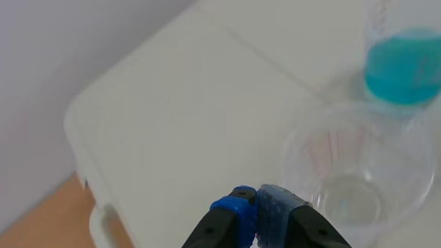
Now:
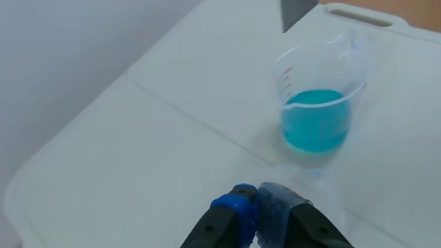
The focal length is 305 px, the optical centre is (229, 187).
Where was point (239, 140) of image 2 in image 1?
[310, 82]
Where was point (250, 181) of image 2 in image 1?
[317, 128]
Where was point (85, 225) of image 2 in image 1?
[136, 152]
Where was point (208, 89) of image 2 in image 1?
[284, 25]
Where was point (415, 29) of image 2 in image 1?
out of view
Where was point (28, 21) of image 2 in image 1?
out of view
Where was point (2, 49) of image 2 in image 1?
out of view
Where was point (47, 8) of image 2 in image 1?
out of view
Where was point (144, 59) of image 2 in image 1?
out of view
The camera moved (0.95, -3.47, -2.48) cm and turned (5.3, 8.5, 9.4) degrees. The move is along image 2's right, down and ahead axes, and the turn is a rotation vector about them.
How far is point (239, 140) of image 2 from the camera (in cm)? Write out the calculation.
Match in image 1: (310, 82)
Lens distortion: small
Corrected for the turn = (310, 82) rotated by (-5.3, -8.5, -9.4) degrees = (247, 107)
Shift in y = 107 - 140 = -33 px
Pixels from centre = 107 - 187 = -80 px
Depth = (focal length · move down - pixels from centre · move ahead) / shift = (305 · (-3.47) - (-80) · (-2.48)) / (-33) = (-1058.35 - 198.4) / (-33) = -1256.75 / (-33) = 38.1 cm
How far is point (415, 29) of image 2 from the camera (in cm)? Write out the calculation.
Match in image 1: out of view, so can't triangulate
Depth by eye ≈ 38.5 cm
